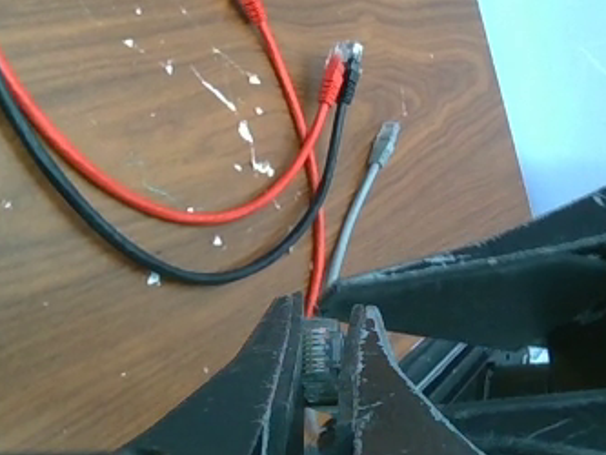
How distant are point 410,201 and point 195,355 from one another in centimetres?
25.1

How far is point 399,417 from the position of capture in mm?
85

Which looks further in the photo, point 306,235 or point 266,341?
point 306,235

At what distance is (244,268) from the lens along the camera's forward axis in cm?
37.9

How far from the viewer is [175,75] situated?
1.218ft

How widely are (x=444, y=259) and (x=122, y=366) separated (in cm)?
19.2

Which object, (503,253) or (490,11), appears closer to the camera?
(503,253)

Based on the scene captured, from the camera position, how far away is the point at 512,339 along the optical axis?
0.20 meters

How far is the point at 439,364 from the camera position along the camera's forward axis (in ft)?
1.67

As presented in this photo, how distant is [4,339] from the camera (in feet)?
0.92

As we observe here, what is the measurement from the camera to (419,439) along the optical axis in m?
0.08

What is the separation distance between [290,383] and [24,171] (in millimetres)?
218

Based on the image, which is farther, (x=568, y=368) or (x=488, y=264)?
(x=568, y=368)

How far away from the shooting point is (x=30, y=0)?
311mm

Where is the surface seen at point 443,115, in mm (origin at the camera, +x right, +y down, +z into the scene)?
(125, -99, 620)

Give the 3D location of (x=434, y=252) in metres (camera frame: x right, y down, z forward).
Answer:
(0.106, 0.020, 0.568)

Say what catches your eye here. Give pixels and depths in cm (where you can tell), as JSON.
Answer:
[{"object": "red cable", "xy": [99, 179]}, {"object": "black cable", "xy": [64, 184]}, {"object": "grey plug", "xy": [319, 348], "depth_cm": 13.6}]

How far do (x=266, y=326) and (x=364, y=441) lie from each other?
0.05 metres
